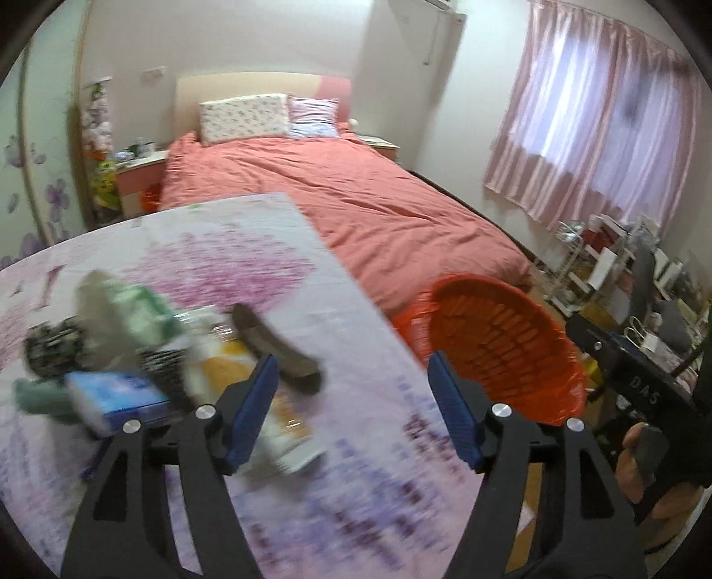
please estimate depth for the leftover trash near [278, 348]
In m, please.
0.213 m.

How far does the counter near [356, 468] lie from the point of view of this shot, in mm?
163 mm.

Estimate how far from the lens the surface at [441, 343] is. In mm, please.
442 mm.

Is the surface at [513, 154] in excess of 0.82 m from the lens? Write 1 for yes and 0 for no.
1

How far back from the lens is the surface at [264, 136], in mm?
1651 mm.

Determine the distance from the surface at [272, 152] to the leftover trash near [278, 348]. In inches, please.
62.4 in.

